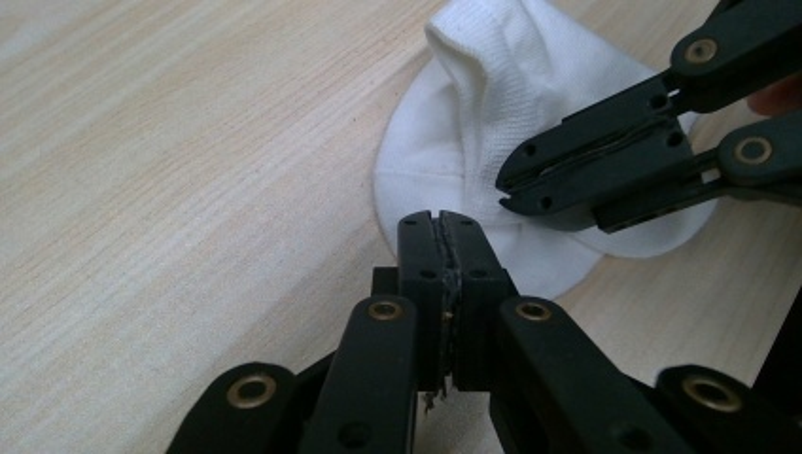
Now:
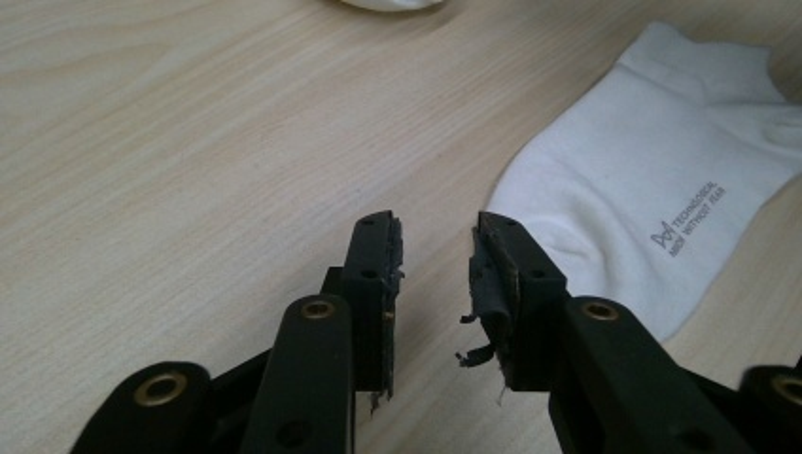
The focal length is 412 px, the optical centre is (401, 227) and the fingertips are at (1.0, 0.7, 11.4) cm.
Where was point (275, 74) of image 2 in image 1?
[156, 41]
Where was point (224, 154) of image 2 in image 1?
[94, 143]
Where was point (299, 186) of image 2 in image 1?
[187, 172]
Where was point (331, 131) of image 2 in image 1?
[225, 103]
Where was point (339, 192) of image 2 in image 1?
[234, 174]
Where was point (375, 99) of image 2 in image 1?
[277, 61]
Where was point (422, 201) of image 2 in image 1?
[335, 176]
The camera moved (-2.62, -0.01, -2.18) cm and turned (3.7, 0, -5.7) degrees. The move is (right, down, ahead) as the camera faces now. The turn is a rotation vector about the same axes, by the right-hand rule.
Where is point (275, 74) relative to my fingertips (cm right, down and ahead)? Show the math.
In image 1: (156, 41)
Lens distortion: small
With the camera's turn undone = (156, 41) rotated by (-3.7, 0, 5.7) degrees = (181, 50)
Shift in x = 181 - 275 = -94 px
Pixels from centre = 181 - 401 = -220 px
Depth = (focal length × move right - pixels from centre × move ahead) / shift = (412 × (-2.62) - (-220) × (-2.18)) / (-94) = (-1079.44 - 479.6) / (-94) = -1559.04 / (-94) = 16.6 cm
Right of the camera = (x - centre x) × depth / focal length = (275 - 401) × 16.6 / 412 = -5.1 cm
Down from the camera = (y - centre y) × depth / focal length = (74 - 227) × 16.6 / 412 = -6.2 cm
Offset = (right, down, depth) - fingertips = (-5.1, -6.2, 16.6) - (1.0, 0.7, 11.4) = (-6.1, -6.9, 5.2) cm
If I closed now, would that point be between the fingertips? no
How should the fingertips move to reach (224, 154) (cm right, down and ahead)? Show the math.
In image 1: (94, 143)
Lens distortion: small
With the camera's turn undone = (94, 143) rotated by (-3.7, 0, 5.7) degrees = (106, 141)
Shift in x = 106 - 224 = -118 px
Pixels from centre = 106 - 401 = -295 px
Depth = (focal length × move right - pixels from centre × move ahead) / shift = (412 × (-2.62) - (-295) × (-2.18)) / (-118) = (-1079.44 - 643.1) / (-118) = -1722.54 / (-118) = 14.6 cm
Right of the camera = (x - centre x) × depth / focal length = (224 - 401) × 14.6 / 412 = -6.3 cm
Down from the camera = (y - centre y) × depth / focal length = (154 - 227) × 14.6 / 412 = -2.6 cm
Offset = (right, down, depth) - fingertips = (-6.3, -2.6, 14.6) - (1.0, 0.7, 11.4) = (-7.3, -3.3, 3.2) cm
If I closed now, would that point be between the fingertips? no
